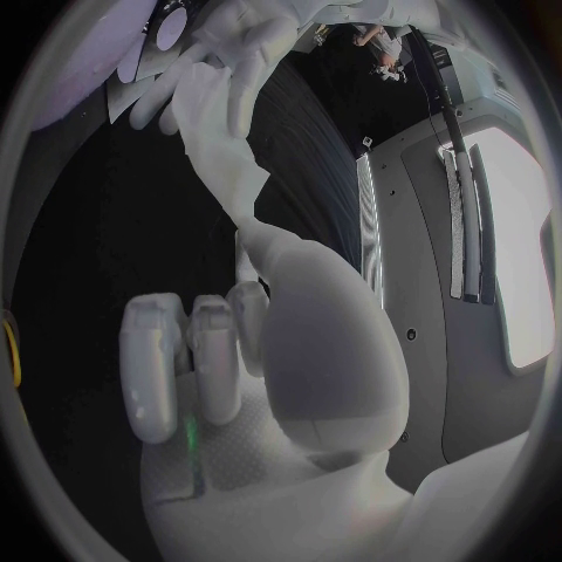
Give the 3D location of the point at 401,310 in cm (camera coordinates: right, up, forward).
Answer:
(111.3, -21.8, 114.7)

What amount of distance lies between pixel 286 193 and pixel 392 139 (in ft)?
7.940

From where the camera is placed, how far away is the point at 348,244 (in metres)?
1.313

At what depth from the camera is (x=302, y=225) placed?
0.924 meters

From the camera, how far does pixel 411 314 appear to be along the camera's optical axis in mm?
1072

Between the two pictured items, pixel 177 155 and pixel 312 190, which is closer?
pixel 177 155

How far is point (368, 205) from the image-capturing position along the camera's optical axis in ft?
5.716

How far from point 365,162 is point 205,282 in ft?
9.177

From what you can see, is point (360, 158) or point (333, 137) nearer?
point (333, 137)

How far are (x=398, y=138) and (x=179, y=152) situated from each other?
2892 millimetres

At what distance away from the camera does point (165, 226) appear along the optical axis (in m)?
0.454

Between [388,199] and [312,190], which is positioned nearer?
[312,190]

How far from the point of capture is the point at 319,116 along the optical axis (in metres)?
1.479

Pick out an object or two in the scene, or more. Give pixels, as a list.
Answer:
- mask (223, 141)

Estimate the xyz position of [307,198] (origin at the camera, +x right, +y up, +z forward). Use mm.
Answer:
(207, 446, 1004)

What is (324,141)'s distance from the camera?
1416 millimetres

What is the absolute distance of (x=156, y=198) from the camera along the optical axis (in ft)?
1.421

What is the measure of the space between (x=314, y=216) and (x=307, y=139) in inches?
25.57
